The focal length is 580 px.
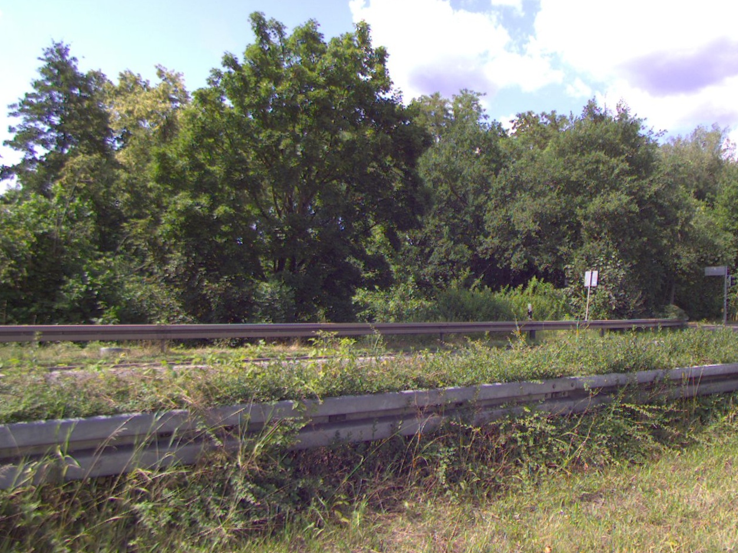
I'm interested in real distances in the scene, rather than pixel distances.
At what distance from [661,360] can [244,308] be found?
12645 mm

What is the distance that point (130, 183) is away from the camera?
3149 centimetres

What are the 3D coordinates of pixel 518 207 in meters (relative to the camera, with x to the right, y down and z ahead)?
(7.21, -3.16, 27.60)

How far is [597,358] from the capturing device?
493cm

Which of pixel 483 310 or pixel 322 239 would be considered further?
pixel 483 310

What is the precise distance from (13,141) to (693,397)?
3715 centimetres

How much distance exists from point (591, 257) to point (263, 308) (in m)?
14.9

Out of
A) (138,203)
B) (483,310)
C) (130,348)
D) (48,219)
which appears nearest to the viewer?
(130,348)

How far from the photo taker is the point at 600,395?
4844 millimetres

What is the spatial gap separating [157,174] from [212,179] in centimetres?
176

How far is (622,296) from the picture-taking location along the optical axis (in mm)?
24072

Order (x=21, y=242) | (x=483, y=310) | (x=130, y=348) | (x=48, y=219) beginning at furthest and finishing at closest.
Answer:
(x=483, y=310) → (x=48, y=219) → (x=21, y=242) → (x=130, y=348)

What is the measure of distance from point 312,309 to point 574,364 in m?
13.8

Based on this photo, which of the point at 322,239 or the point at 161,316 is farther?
the point at 322,239

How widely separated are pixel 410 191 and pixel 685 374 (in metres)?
13.1

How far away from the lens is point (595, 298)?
23.7 m

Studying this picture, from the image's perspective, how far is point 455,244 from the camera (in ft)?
97.7

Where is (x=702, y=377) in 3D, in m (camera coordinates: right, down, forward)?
(3.51, 1.01, 5.81)

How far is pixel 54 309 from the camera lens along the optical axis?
17292mm

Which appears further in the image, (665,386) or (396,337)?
(396,337)

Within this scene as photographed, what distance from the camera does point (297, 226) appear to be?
1726 cm

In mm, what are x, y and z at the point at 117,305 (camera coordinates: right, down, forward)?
(-6709, 774, 16257)

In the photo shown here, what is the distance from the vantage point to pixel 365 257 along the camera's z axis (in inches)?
788
